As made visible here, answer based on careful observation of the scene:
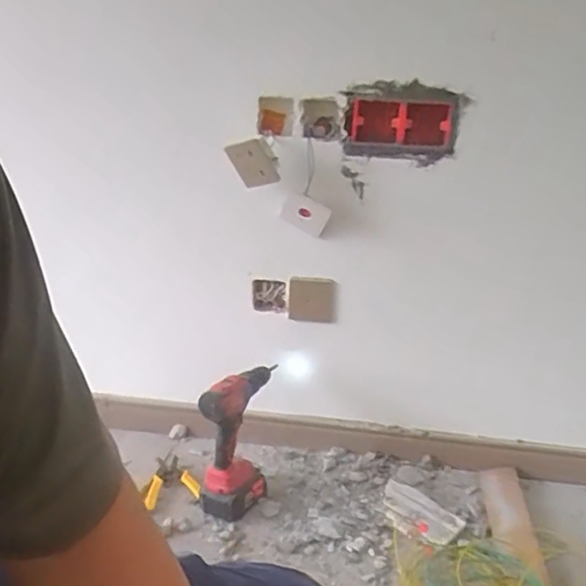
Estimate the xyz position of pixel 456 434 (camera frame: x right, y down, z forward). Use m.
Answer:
(0.334, 0.289, 1.212)

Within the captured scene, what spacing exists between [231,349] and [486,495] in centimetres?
58.5

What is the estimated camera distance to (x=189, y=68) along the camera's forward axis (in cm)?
109.7

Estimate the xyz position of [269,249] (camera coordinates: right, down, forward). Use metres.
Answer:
(-0.047, -0.088, 1.198)

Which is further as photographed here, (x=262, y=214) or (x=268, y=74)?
(x=262, y=214)

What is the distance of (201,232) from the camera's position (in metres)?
1.249

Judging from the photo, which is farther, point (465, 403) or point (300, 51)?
point (465, 403)

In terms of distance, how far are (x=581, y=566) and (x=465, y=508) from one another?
20.6 cm

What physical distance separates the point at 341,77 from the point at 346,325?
0.476 metres

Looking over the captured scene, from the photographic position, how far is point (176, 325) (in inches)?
51.21

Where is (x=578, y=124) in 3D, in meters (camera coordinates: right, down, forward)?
(0.427, -0.253, 0.888)

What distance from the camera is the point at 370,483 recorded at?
1177 mm

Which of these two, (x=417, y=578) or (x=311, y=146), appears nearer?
(x=417, y=578)

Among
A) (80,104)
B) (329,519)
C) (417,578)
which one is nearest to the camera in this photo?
(417,578)

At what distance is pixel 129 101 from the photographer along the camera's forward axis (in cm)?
114.6

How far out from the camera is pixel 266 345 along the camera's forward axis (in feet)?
4.074

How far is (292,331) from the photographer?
122.2cm

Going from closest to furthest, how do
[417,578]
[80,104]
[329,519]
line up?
[417,578]
[329,519]
[80,104]

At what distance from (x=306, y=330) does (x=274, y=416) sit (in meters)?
0.210

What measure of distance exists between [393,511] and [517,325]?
0.464m

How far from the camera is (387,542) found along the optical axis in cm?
102.1

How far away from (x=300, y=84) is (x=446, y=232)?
381 millimetres

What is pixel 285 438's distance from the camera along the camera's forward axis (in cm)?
129.1
